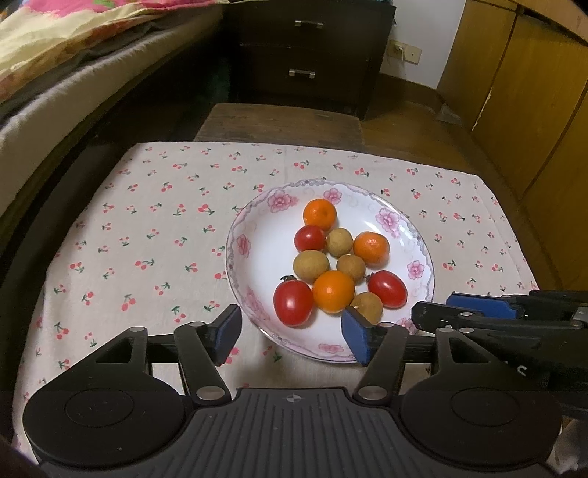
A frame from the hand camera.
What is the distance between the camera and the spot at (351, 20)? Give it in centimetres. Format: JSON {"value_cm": 66.6}
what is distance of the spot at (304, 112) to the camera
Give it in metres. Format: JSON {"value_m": 0.468}
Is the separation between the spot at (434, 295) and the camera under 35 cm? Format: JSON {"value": true}
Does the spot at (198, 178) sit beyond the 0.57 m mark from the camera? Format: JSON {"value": false}
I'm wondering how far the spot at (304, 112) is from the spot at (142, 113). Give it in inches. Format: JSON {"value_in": 11.6}
